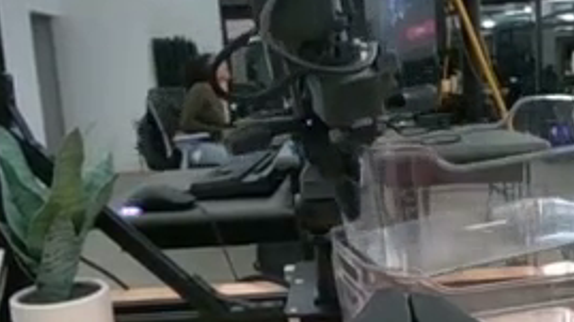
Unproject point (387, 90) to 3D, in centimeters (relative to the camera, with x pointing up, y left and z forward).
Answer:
(5.3, -7.7, 52.8)

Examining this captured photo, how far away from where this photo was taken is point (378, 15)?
149.0 cm

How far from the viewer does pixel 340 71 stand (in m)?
0.513

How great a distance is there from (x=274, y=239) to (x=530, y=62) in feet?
15.761

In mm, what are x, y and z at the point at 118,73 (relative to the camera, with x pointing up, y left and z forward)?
(694, 1333, 5722)

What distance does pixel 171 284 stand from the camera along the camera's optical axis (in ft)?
2.597

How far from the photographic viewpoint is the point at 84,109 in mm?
5787

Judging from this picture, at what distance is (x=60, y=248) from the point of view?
0.696m

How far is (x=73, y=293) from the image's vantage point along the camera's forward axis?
73.6 cm

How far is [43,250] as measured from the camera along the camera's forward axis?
0.695 metres

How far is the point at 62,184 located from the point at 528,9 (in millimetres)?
5353

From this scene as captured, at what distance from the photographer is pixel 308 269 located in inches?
33.81

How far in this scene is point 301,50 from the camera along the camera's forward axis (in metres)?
0.514

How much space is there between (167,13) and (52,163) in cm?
508.5

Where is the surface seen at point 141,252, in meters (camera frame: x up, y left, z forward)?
(-0.104, 0.161, 0.792)

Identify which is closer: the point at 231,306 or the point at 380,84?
the point at 380,84

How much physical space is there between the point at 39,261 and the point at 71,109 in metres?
5.336

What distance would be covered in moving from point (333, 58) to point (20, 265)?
0.431 meters

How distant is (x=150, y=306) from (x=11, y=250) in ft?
0.547
